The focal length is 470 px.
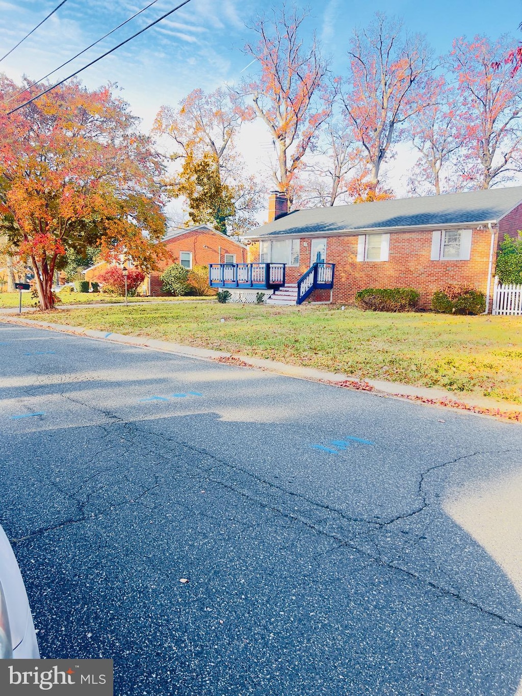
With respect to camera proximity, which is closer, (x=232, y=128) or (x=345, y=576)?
(x=345, y=576)

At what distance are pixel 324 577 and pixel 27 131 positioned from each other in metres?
19.5

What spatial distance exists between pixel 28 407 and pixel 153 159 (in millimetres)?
15742

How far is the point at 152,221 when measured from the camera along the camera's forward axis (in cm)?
1908

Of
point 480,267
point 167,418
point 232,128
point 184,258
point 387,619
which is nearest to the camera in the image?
point 387,619

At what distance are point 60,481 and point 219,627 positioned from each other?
2.09m

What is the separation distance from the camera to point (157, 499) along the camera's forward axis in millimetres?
3506

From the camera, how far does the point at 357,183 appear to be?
37031 millimetres

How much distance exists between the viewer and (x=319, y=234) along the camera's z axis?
2497 cm

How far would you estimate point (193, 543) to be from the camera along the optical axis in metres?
2.95

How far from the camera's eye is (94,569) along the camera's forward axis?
2668mm

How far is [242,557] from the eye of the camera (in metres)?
2.81

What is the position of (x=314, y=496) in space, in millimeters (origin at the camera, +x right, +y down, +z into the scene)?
(408, 1141, 3613)

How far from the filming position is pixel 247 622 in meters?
2.28

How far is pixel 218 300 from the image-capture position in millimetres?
25625

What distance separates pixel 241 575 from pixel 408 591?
91 centimetres

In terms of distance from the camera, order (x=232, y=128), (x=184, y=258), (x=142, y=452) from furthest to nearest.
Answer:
(x=232, y=128)
(x=184, y=258)
(x=142, y=452)

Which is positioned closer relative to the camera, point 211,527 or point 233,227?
point 211,527

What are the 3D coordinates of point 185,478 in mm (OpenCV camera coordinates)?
(-619, 1068, 3857)

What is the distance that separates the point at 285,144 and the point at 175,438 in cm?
3588

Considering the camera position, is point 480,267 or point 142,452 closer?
point 142,452

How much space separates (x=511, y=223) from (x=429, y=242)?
3453mm

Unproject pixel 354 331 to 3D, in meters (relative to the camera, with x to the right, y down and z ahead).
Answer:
(2.65, -0.48, 13.36)
